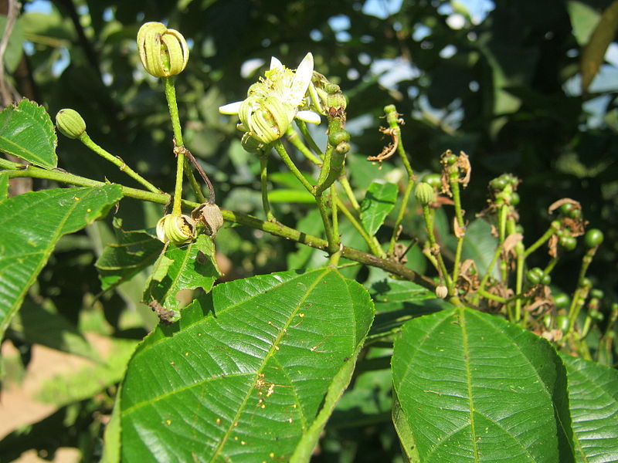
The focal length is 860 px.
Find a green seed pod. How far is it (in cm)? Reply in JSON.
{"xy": [161, 49], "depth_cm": 21.9}
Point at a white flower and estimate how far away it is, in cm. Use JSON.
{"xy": [275, 102], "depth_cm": 21.8}
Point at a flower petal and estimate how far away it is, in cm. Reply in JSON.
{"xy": [302, 79], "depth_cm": 24.1}
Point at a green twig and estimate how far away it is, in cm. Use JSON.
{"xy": [229, 217], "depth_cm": 22.8}
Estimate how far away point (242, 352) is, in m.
0.212
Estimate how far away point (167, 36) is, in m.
0.219
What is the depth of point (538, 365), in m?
0.230
